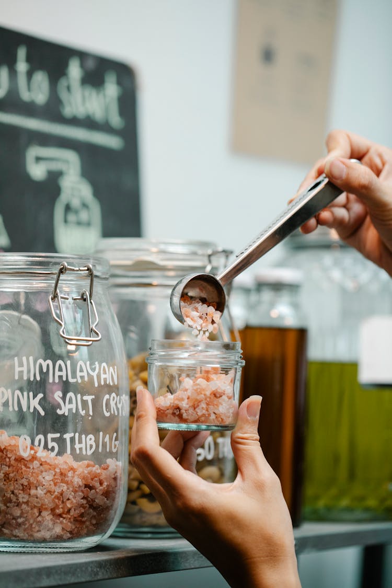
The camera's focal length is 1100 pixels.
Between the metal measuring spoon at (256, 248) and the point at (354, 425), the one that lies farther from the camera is the point at (354, 425).
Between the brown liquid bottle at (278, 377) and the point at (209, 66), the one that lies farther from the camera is the point at (209, 66).
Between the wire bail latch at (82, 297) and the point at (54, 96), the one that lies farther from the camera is the point at (54, 96).
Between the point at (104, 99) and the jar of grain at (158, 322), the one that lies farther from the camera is the point at (104, 99).
